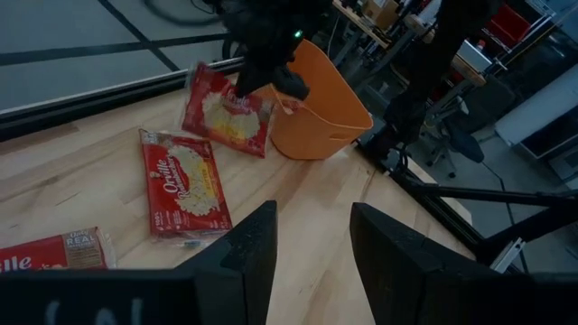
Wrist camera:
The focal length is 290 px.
claw tip to the red popcorn bag located at column 187, row 204 distance: 28.5 cm.
fingertip-to-packet located at column 228, row 118 lateral offset: 10.7 cm to the left.
measured fingertip distance to the orange bin located at column 313, row 130: 40.1 cm.
approach-axis distance from the jaw tips to the packet located at column 228, row 118: 34.4 cm.
